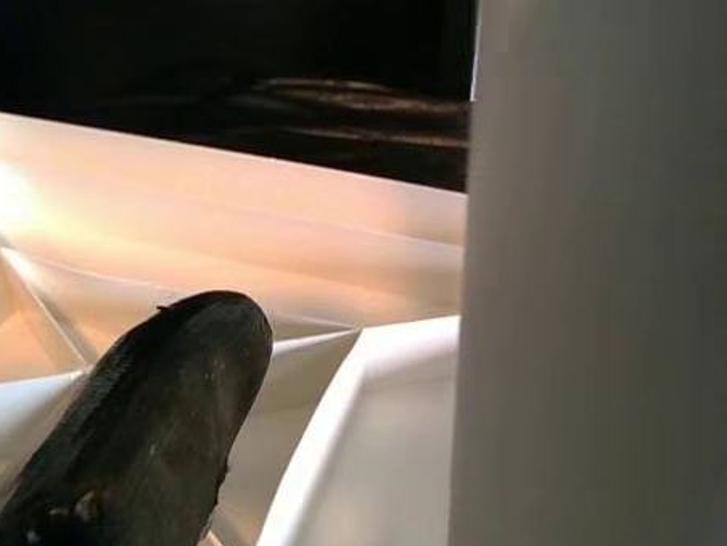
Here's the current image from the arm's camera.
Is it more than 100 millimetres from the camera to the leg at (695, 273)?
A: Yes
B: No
B
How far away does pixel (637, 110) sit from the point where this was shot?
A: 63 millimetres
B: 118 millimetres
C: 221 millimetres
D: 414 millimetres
A
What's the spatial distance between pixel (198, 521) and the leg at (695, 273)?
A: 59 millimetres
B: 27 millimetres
A
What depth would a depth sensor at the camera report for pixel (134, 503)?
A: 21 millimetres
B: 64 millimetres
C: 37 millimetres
B
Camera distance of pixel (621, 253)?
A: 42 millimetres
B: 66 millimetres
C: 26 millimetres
B
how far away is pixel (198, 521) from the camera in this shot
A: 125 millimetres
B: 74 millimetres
B
